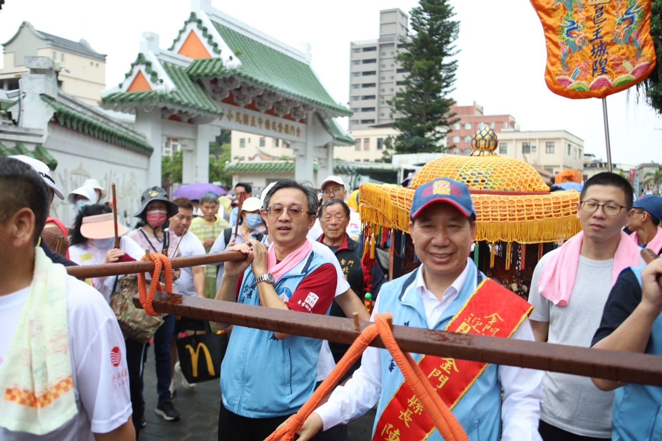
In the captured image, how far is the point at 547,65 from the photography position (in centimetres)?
344

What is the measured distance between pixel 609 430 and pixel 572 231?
1.05 metres

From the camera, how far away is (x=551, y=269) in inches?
92.0

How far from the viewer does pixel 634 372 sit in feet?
3.43

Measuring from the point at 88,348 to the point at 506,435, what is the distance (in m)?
1.13

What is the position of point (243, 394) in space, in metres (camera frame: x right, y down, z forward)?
(-0.37, 0.74, 2.22)

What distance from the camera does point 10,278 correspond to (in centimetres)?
131

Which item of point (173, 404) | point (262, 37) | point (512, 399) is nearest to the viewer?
point (512, 399)

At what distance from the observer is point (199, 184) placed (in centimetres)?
841

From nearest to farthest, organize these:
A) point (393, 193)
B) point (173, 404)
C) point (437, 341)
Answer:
1. point (437, 341)
2. point (393, 193)
3. point (173, 404)

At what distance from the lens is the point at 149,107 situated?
10.0m

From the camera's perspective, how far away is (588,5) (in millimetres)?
3176

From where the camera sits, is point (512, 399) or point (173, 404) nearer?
point (512, 399)

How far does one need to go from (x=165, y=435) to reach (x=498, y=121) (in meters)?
68.4

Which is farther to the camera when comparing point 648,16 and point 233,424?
point 648,16

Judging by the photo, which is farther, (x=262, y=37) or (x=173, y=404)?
(x=262, y=37)

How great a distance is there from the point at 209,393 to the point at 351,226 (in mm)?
2092

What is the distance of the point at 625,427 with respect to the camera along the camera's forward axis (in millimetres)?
1615

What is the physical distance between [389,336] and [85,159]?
297 inches

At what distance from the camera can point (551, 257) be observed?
2391mm

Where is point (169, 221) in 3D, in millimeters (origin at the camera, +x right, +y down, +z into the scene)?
(-1364, 11, 4438)

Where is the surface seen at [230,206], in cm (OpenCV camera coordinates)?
(-171, -24, 891)

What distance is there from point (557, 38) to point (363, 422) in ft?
10.4
